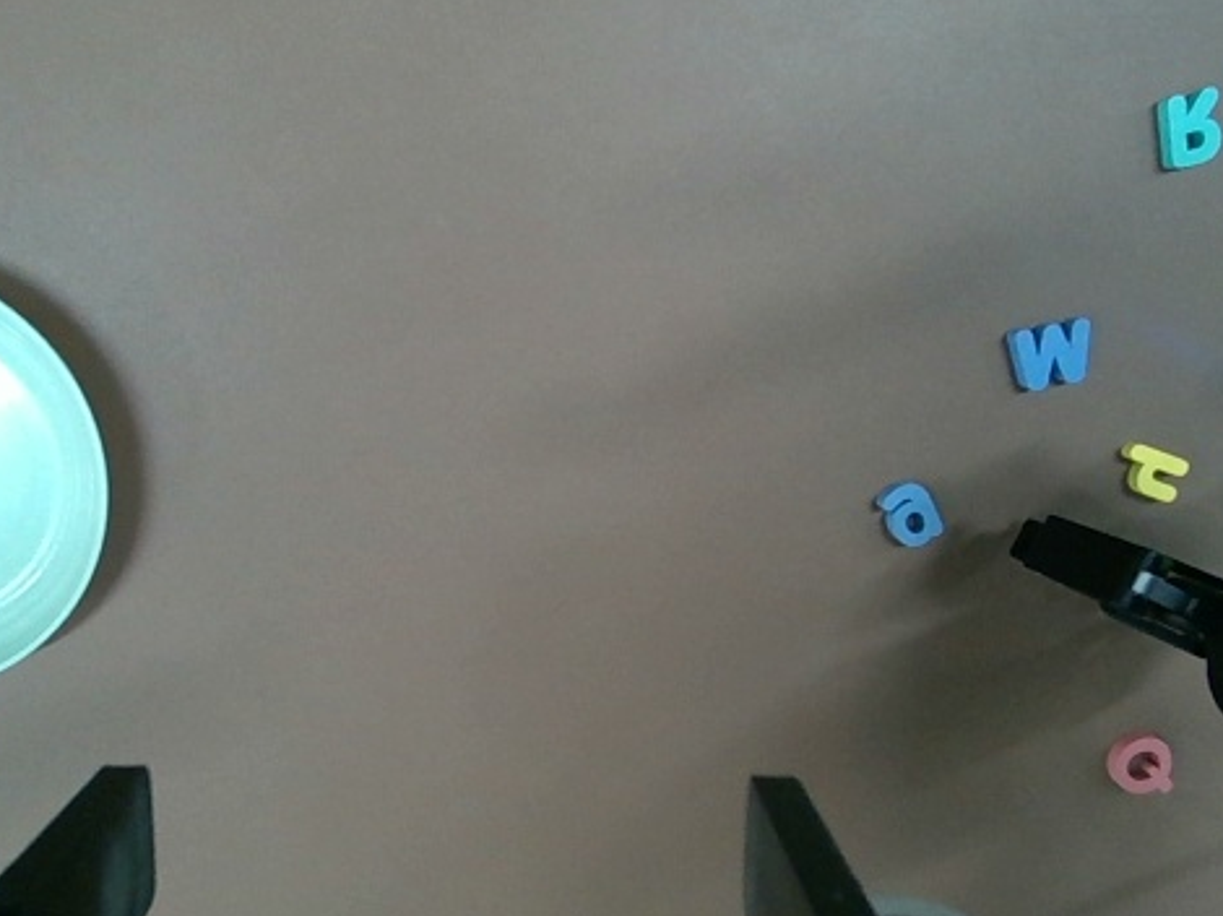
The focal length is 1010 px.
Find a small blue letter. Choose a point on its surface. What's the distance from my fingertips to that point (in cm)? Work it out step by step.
Where the fingertips would meet: pixel (452, 824), depth ≈ 16.4 cm
Small blue letter: pixel (1193, 139), depth ≈ 48.3 cm
Ahead = object depth − fingertip depth = 48.3 − 16.4 = 31.9 cm
Right of the fingertips ≈ 33.8 cm
Down from the fingertips ≈ -20.9 cm
Distance = √(ahead² + right² + down²) = √(31.9² + 33.8² + (-20.9)²) = 51.0 cm
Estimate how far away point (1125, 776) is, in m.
0.542
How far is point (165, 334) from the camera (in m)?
0.461
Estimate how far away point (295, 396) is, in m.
0.472
